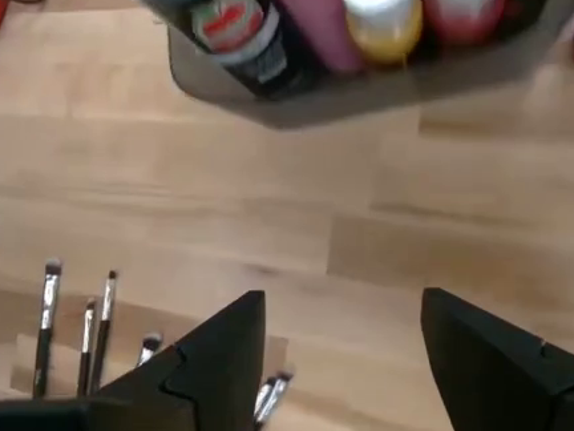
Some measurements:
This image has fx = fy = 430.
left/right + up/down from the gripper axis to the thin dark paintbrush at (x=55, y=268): left by 214 mm, then down by 91 mm
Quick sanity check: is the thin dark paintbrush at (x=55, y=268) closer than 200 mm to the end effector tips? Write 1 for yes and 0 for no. 0
